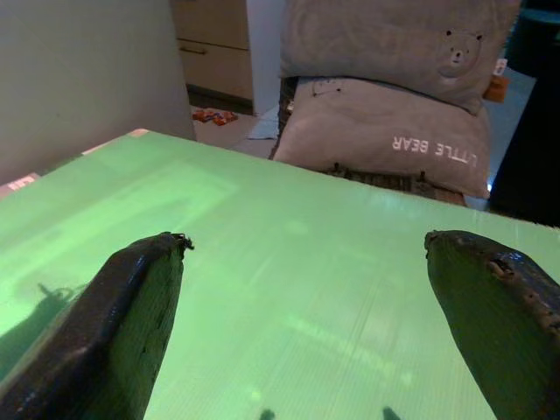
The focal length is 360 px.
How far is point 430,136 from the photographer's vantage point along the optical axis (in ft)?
2.115

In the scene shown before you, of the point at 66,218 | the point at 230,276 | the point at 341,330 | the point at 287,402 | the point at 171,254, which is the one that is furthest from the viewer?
the point at 66,218

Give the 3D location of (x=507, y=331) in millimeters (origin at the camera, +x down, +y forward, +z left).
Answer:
(24, 69, -44)

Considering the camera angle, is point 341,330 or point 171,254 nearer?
point 171,254

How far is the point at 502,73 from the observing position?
663mm

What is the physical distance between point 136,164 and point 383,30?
50.1 centimetres

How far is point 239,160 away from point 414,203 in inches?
9.56

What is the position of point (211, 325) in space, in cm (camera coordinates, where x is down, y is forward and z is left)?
(9.4, 28.1, 5.5)

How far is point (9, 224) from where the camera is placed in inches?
15.23

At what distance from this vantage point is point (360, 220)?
0.390 metres

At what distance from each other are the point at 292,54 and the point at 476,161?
16.47 inches

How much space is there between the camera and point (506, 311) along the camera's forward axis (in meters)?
0.069

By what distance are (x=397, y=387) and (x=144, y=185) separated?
0.365 meters

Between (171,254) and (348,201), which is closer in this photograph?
(171,254)

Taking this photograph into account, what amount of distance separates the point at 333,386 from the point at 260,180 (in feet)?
0.910

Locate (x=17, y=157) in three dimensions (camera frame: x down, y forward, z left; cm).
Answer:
(-7.0, 50.4, 37.5)

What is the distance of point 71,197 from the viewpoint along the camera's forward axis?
432 millimetres

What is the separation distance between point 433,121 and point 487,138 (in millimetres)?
114

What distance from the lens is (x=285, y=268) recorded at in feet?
1.091

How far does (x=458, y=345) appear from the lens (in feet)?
0.288

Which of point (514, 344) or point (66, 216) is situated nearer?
point (514, 344)

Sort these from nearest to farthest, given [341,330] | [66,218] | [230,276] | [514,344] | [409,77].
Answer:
[514,344] → [341,330] → [230,276] → [66,218] → [409,77]

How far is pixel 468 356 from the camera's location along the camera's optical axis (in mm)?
83
